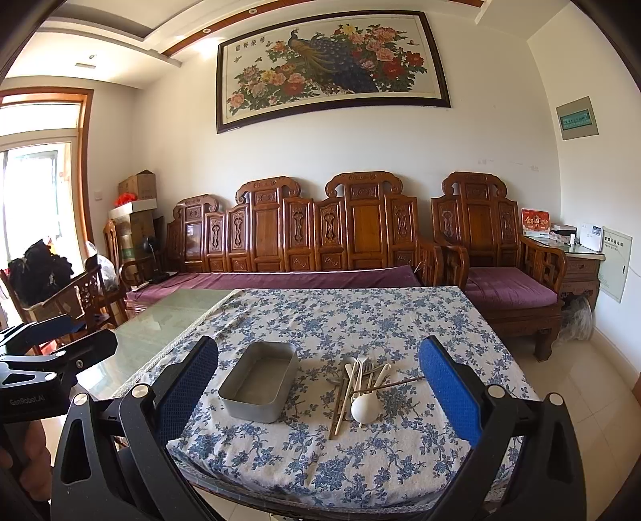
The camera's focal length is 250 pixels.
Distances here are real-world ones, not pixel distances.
point x=423, y=144 distance from point x=404, y=192 = 0.39 meters
sensor-to-point x=235, y=81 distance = 1.50 meters
point x=413, y=164 depth estimate = 1.47 meters
point x=165, y=342 camera distance = 0.67 meters
point x=165, y=342 ↔ point x=375, y=262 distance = 1.28 meters
Euclidean point x=374, y=198–point x=235, y=81 = 1.50 meters
point x=375, y=262 z-depth = 1.57 meters
